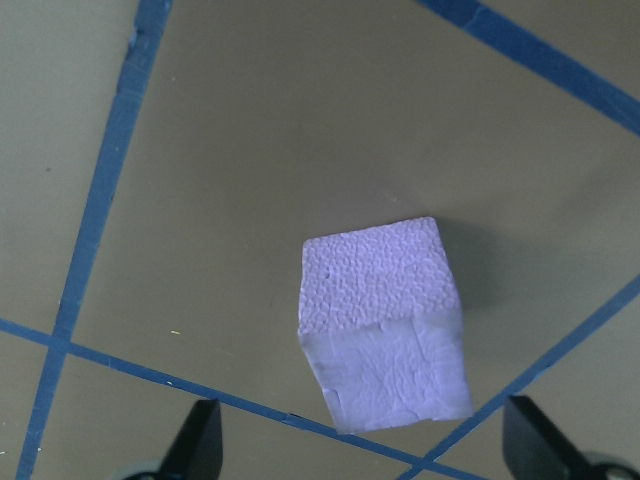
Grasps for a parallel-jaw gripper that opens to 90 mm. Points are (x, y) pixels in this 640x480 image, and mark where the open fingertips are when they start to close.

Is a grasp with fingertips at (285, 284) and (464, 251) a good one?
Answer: Yes

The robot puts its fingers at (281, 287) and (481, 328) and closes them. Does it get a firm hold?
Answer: Yes

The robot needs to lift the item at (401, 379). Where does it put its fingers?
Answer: [[279, 318], [489, 304]]

